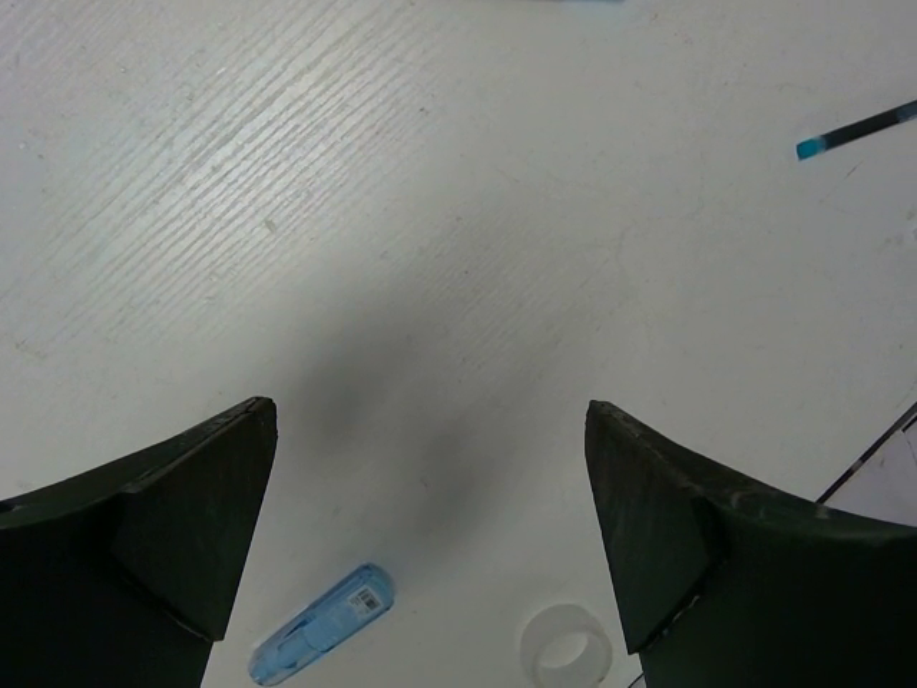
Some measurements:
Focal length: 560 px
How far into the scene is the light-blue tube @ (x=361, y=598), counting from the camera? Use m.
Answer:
0.293
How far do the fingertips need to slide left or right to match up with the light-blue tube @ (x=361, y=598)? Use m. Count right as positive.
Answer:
-0.040
